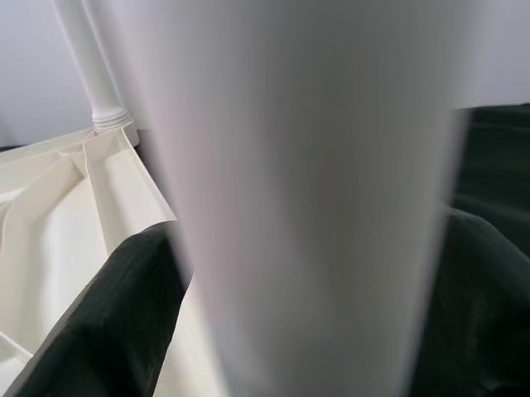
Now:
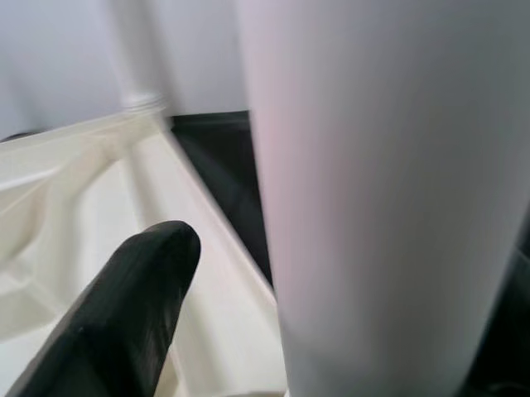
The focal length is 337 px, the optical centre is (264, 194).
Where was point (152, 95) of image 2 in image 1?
[118, 110]
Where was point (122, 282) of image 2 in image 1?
on the gripper
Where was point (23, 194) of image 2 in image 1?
out of view
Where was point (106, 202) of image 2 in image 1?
[73, 222]
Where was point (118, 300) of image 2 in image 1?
on the gripper
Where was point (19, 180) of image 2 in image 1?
out of view
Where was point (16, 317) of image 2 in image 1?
out of view
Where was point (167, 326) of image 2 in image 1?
on the gripper
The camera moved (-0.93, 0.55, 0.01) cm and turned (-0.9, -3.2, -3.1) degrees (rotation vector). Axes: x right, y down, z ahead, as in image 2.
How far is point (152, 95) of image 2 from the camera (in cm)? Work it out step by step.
Match in image 1: (118, 110)
Lens distortion: small
Without the rotation = (118, 110) rotated by (0.9, 3.2, 3.1) degrees = (144, 99)
Shift in x = 144 - 152 = -8 px, too small to triangulate
Depth ≈ 52.8 cm
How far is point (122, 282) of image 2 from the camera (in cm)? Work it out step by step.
Match in image 1: it moves with the camera, so can't triangulate
Depth ≈ 6.5 cm
